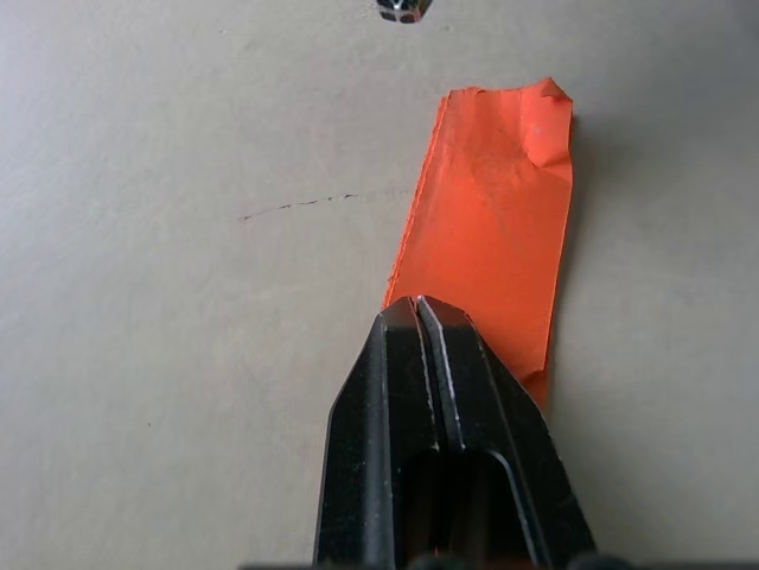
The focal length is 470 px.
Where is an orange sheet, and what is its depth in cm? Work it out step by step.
Location: (483, 236)
Endpoints: (407, 225), (562, 244)
Span in pixels = √((562 − 407)² + (244 − 225)²) = 156 px
Actual span ≈ 3.7 cm
Distance = focal length × actual span ÷ span in pixels = 470 × 3.7 ÷ 156 = 11.1 cm
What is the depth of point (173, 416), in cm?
10.1
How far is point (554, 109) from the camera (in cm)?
12.0
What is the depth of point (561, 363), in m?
0.098
